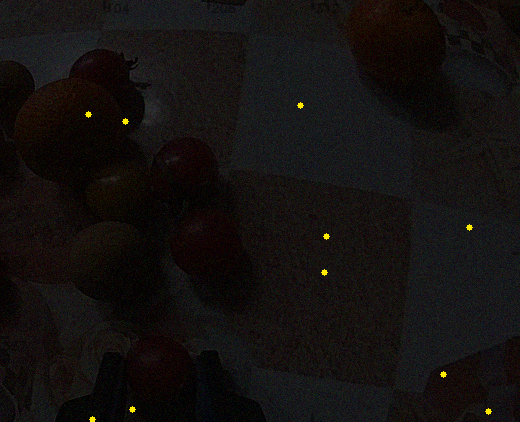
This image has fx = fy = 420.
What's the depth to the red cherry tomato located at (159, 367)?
~4.2 inches

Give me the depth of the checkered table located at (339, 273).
~5.3 inches

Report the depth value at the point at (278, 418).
~4.7 inches

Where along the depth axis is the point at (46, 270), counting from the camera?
~5.2 inches

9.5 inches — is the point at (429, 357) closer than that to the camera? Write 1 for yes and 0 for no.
1

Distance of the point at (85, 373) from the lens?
~4.7 inches

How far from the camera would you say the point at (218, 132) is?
~5.9 inches

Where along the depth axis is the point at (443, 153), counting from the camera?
~5.9 inches

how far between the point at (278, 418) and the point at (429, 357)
~2.1 inches

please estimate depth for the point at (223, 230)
~4.7 inches

